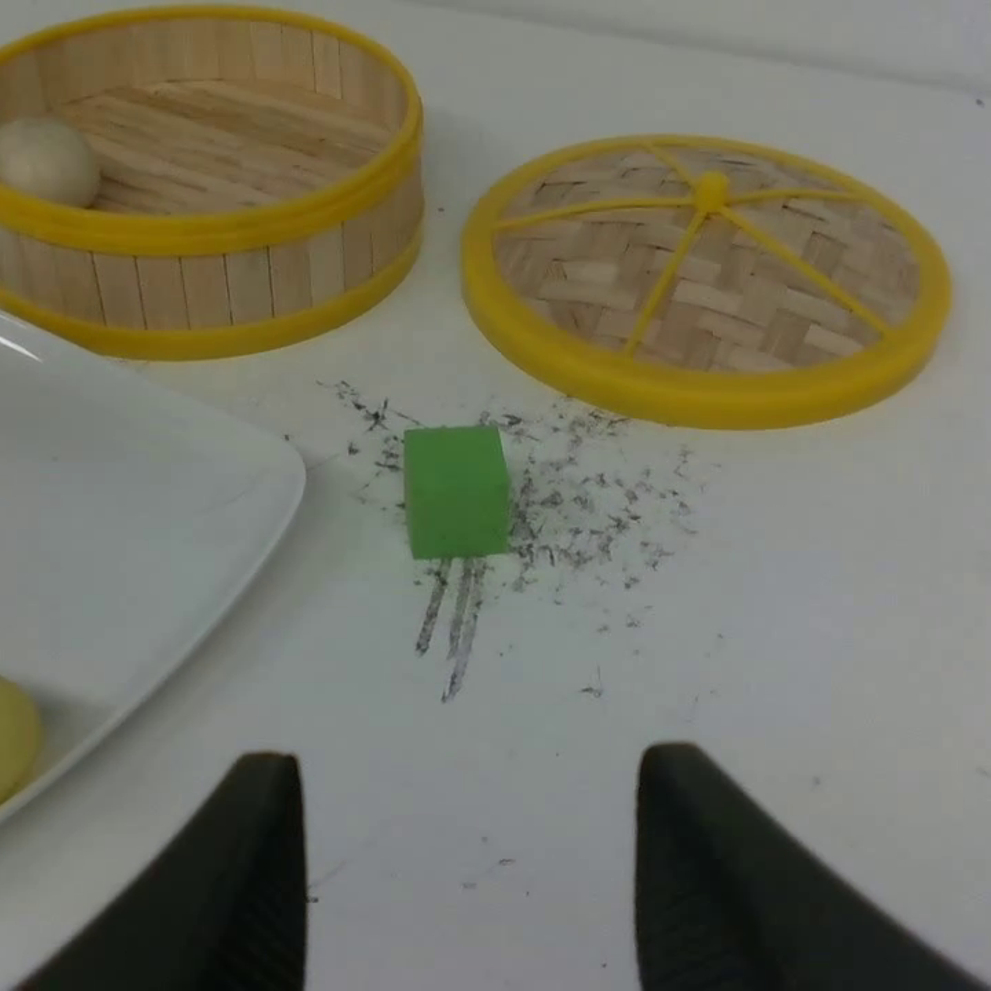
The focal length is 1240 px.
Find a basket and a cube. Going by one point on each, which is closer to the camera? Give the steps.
Basket: at (241, 242), depth ≈ 50.7 cm
Cube: at (454, 463), depth ≈ 44.2 cm
Compare the depths: 44.2 < 50.7
Closer: cube
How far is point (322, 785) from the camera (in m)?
0.383
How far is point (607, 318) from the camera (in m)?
0.528
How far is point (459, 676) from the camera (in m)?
0.415
